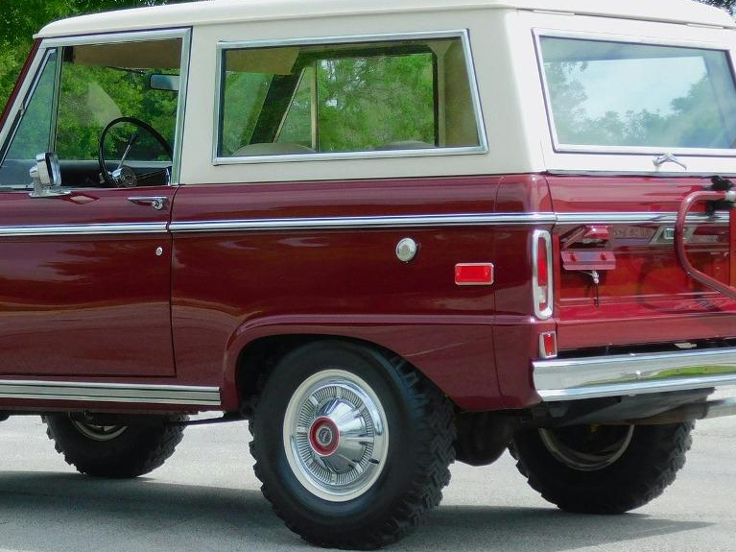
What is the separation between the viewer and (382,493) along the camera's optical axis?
7.09m

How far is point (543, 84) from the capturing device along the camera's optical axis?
717cm

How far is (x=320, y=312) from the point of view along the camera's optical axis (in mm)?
7185

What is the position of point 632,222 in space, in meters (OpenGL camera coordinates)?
(1.04, 0.21, -7.18)

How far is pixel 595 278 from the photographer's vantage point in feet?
23.2

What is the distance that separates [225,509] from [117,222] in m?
1.63

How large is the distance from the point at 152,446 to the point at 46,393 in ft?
5.45

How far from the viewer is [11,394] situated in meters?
8.20

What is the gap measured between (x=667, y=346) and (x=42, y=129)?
300 centimetres

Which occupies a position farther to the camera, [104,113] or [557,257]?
[104,113]

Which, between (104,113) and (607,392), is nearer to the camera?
(607,392)

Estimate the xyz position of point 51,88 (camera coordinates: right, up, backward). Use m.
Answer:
(-1.46, 0.86, -8.30)

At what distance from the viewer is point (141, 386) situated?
7.75 m

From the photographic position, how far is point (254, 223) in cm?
738

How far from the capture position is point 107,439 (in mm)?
9691

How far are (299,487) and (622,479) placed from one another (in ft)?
5.93

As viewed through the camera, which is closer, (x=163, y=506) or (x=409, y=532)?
(x=409, y=532)

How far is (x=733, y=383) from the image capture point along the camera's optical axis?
7523 mm

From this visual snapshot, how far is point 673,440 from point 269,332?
6.97 ft

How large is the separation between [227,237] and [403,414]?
109 centimetres

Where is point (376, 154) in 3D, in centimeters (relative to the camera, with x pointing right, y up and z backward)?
(3, 49, -727)
